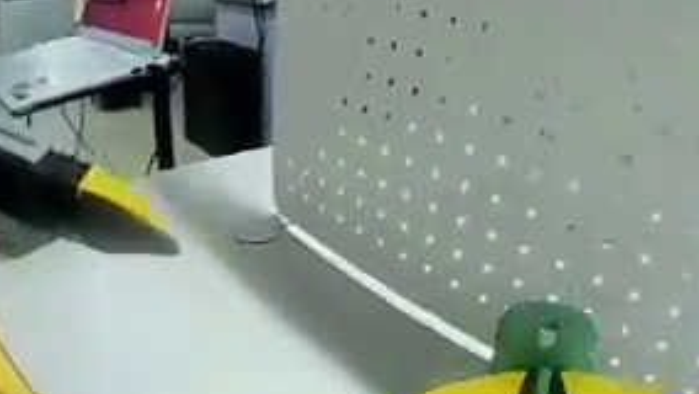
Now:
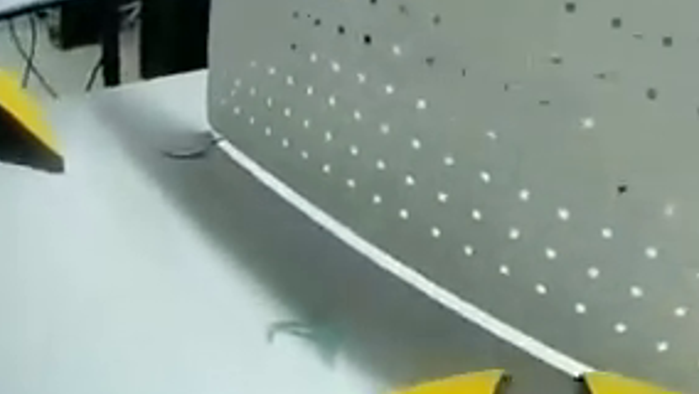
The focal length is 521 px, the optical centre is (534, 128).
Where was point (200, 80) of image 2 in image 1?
[263, 162]
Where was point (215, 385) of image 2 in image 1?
out of view
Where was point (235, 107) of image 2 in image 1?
[303, 194]
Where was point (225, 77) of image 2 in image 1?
[291, 165]
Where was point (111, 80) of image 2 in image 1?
[167, 159]
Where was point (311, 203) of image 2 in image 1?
[388, 285]
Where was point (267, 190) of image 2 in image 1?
[343, 273]
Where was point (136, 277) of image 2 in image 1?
[227, 366]
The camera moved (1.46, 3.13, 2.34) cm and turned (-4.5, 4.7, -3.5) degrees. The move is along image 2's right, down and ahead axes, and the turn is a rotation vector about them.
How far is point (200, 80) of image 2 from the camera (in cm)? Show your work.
In image 1: (263, 162)
Lens distortion: too large to triangulate
Estimated depth ≈ 56.0 cm
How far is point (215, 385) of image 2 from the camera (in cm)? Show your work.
In image 1: out of view, so can't triangulate
Estimated depth ≈ 20.9 cm
